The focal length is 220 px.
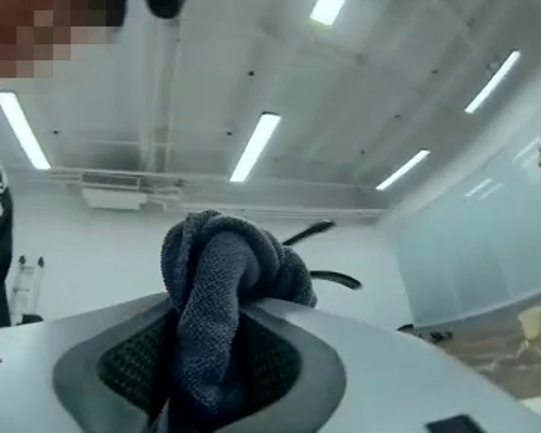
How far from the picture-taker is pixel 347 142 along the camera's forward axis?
4.18m

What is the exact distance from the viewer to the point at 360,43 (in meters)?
2.42

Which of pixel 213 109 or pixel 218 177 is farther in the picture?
pixel 218 177

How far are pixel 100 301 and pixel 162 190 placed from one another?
1997 millimetres

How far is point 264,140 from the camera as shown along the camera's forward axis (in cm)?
243.2

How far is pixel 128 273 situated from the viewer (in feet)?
9.81

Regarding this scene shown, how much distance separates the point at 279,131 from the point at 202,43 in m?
1.90

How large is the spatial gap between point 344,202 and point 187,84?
3939mm

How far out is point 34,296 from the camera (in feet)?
6.91

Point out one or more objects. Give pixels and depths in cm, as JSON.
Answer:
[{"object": "cloth", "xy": [217, 279], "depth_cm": 8.9}]

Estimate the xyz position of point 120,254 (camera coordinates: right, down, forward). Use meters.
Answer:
(-2.346, 0.683, 3.025)

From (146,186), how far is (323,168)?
354.5cm

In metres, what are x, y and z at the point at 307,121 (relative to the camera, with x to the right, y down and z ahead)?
(0.647, -1.509, 3.480)

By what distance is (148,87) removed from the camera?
2055mm

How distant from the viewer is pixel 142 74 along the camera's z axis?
1.88 m

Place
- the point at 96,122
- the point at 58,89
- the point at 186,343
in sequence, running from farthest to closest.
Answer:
the point at 96,122
the point at 58,89
the point at 186,343

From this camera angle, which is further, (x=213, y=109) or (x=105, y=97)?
(x=213, y=109)

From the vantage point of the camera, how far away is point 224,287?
89 millimetres
